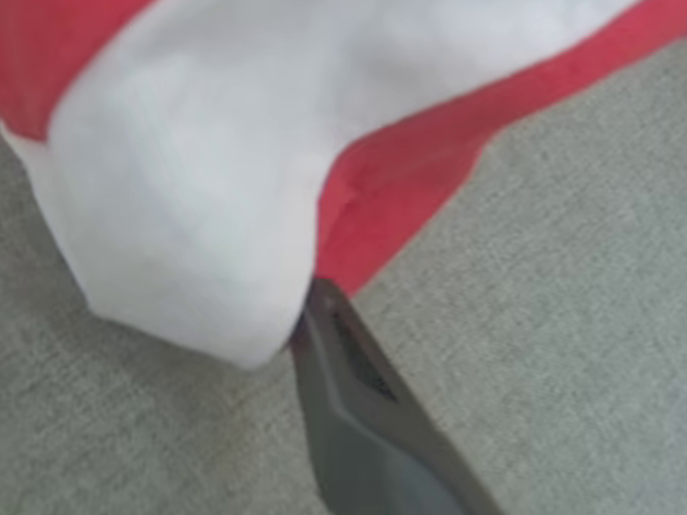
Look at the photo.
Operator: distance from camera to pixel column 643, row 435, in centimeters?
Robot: 17.0 centimeters
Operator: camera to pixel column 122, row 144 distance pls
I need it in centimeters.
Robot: 7.5 centimeters
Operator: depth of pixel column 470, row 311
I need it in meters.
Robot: 0.152 meters
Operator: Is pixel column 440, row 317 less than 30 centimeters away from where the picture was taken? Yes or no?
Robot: Yes
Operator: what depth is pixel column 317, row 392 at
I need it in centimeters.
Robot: 9.1 centimeters
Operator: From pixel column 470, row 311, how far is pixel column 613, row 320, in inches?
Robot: 1.5 inches
